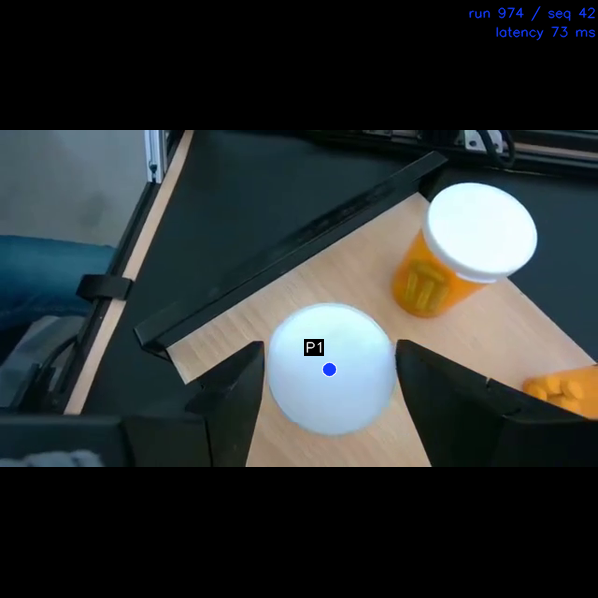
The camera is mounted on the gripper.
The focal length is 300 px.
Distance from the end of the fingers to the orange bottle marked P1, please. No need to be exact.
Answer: 1 cm
